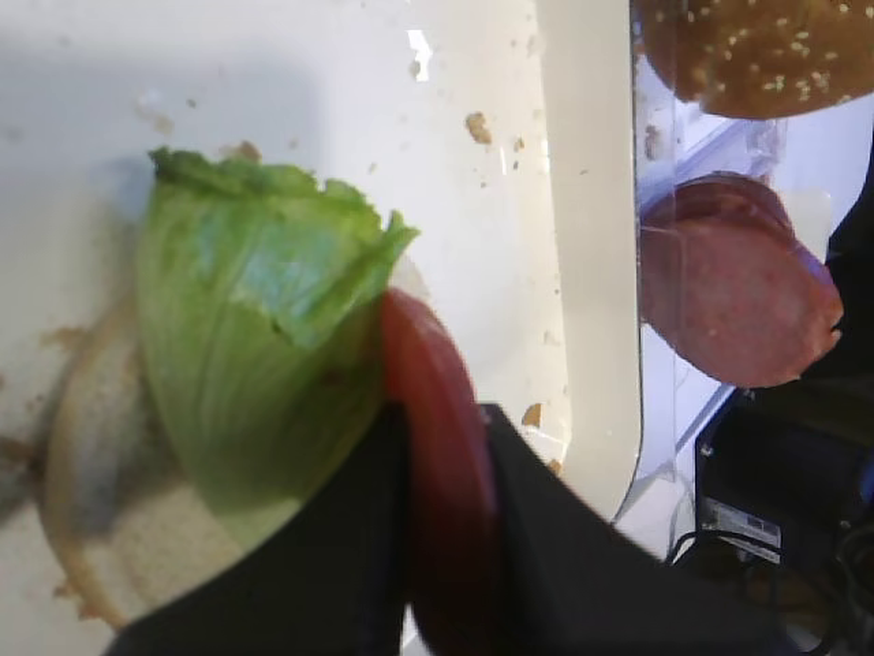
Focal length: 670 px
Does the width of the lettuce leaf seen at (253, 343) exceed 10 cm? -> no
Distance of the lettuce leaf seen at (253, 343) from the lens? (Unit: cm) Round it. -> roughly 11 cm
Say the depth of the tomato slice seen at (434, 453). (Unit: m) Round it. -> roughly 0.09 m
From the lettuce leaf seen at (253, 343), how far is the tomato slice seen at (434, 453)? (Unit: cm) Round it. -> roughly 4 cm
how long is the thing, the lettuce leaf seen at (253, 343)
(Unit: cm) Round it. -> roughly 6 cm
